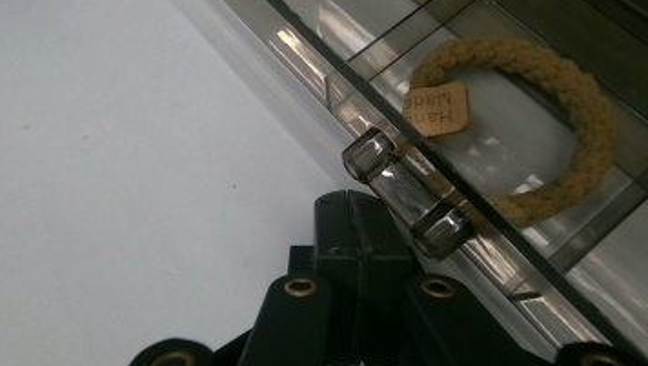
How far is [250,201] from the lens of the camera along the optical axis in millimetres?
118

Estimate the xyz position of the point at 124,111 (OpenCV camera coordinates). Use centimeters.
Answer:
(-6.8, -2.4, 13.2)

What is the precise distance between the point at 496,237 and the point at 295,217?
5.4cm

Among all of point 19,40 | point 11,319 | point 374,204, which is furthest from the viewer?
point 19,40

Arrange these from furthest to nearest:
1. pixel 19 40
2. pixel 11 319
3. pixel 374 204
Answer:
pixel 19 40 > pixel 11 319 > pixel 374 204

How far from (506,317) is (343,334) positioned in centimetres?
4.1

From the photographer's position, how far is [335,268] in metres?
0.070

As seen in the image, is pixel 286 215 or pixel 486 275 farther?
pixel 286 215

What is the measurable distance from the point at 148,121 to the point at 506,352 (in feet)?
0.399

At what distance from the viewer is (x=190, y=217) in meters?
0.118

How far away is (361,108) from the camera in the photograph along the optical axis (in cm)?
12.5

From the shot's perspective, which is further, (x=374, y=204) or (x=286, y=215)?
(x=286, y=215)

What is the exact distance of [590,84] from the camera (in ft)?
0.347

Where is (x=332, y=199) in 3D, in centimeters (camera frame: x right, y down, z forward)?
(0.2, 0.4, 9.3)

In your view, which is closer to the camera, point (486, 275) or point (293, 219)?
point (486, 275)

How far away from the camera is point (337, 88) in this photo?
129 millimetres

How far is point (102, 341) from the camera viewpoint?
0.108 metres

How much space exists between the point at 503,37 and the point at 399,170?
0.069 metres

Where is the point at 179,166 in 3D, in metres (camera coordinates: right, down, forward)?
(-0.046, -0.005, 0.124)

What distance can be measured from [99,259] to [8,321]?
0.104ft

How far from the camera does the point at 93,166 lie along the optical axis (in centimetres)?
12.6

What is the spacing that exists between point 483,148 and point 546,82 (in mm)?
24

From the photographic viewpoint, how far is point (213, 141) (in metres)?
0.126
